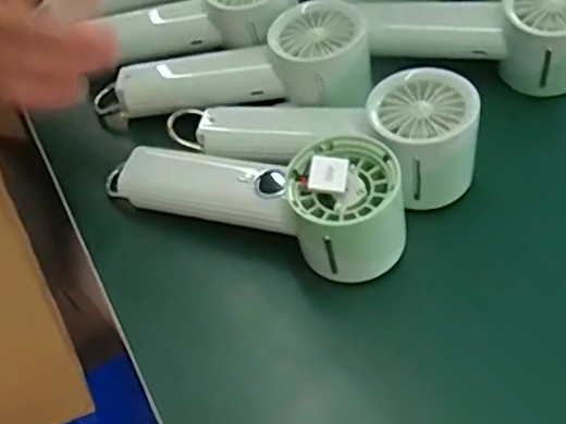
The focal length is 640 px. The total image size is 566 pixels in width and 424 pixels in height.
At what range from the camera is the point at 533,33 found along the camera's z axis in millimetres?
411

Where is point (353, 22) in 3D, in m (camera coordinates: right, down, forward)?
(0.045, -0.122, 0.415)

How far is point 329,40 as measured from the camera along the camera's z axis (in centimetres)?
40.9

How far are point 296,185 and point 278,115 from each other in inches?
3.48

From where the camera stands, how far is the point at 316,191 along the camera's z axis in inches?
13.76

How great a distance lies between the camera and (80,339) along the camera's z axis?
2.399 ft

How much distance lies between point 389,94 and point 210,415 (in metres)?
0.228

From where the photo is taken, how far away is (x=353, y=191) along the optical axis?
1.147ft

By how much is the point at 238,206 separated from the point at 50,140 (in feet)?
0.549

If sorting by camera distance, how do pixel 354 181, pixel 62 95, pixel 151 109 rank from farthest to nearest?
pixel 151 109 > pixel 62 95 > pixel 354 181

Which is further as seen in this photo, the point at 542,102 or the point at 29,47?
the point at 542,102

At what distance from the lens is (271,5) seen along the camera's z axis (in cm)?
43.1

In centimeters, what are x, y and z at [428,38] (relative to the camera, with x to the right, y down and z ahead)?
(9.9, -11.8, 43.8)

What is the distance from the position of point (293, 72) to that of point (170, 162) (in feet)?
0.317

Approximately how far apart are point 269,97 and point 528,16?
176 mm

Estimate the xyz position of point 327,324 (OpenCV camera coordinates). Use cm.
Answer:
(2.6, 6.7, 38.0)

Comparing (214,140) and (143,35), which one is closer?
(214,140)

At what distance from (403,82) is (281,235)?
0.118 metres

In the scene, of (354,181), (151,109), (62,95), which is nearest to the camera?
(354,181)

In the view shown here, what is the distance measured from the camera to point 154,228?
42.5 centimetres

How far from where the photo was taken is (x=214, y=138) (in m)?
0.417

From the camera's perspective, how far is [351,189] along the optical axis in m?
0.350

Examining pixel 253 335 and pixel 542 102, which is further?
pixel 542 102
